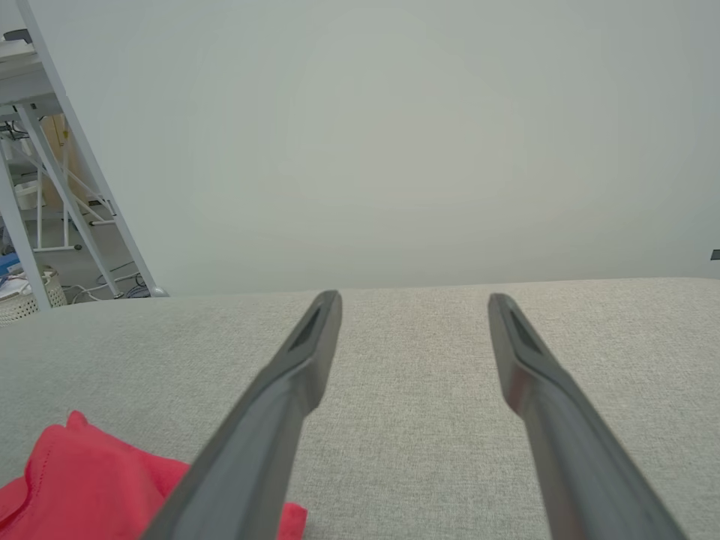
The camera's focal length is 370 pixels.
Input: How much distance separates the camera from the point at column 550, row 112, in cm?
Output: 52.9 centimeters.
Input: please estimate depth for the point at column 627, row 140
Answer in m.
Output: 0.517 meters.
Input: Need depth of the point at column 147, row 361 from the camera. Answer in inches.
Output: 16.3 inches.
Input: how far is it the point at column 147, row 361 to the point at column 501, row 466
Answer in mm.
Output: 366 millimeters.
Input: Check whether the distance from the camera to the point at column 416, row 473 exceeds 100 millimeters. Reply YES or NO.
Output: YES.
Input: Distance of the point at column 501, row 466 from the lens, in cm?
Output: 23.3 centimeters.
